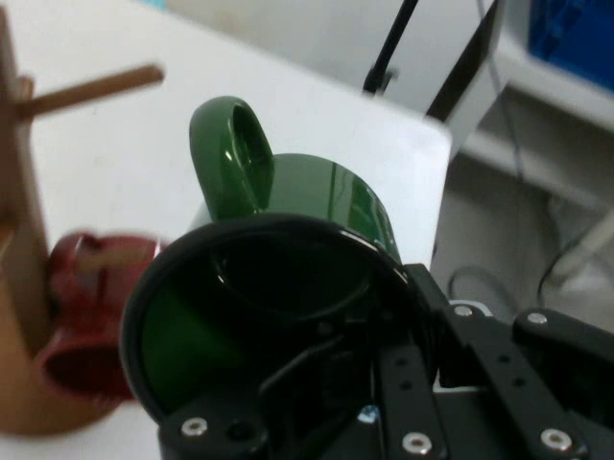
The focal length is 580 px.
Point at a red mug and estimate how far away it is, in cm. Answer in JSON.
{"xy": [94, 272], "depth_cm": 33.4}
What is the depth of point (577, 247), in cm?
135.7
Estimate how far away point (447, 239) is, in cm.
138.4
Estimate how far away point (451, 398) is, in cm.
11.5
